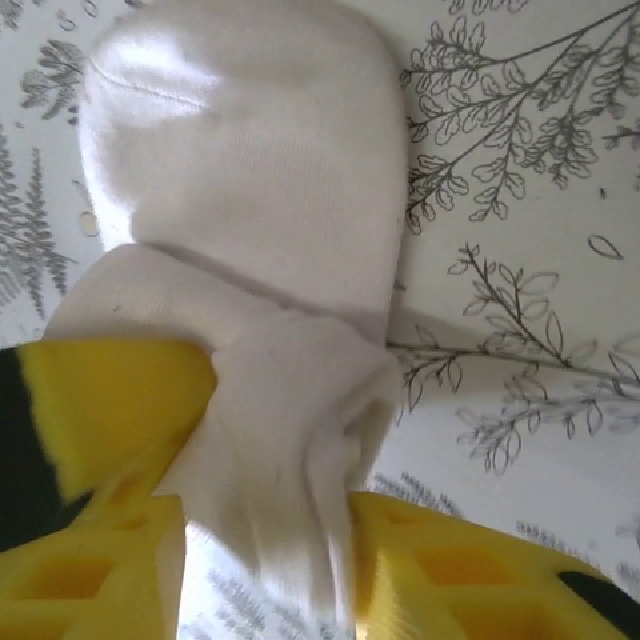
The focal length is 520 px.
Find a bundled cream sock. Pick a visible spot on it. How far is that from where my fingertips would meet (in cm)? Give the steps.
Where the fingertips would meet: at (265, 517), depth ≈ 9.3 cm
Bundled cream sock: at (244, 136), depth ≈ 11.2 cm
Ahead = object depth − fingertip depth = 11.2 − 9.3 = 1.9 cm
Right of the fingertips ≈ -0.4 cm
Down from the fingertips ≈ -7.5 cm
Distance = √(ahead² + right² + down²) = √(1.9² + (-0.4)² + (-7.5)²) = 7.7 cm
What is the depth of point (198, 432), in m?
0.105
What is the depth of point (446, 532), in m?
0.074
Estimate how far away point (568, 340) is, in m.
0.093
